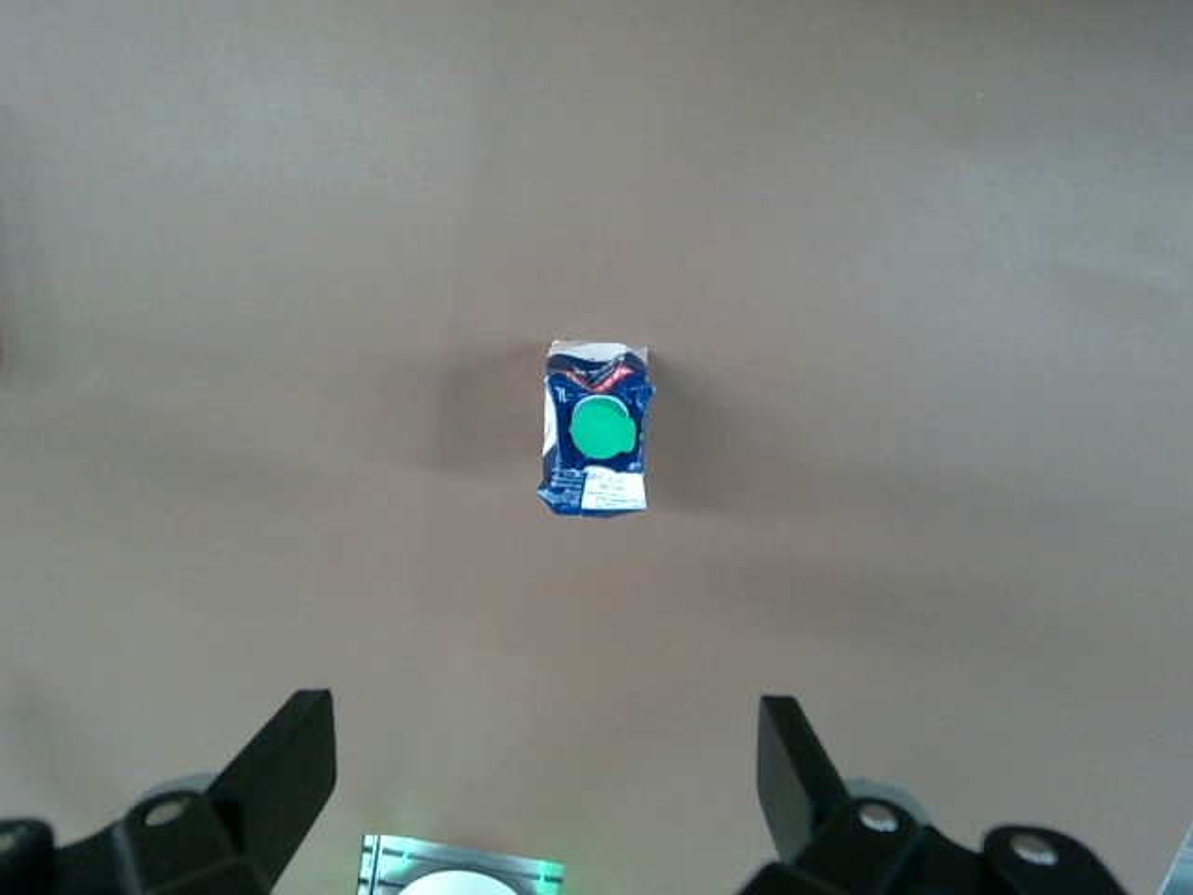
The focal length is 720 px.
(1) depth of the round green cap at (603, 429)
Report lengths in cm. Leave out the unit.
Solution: 38.6
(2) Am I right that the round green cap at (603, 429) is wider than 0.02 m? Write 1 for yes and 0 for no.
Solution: 1
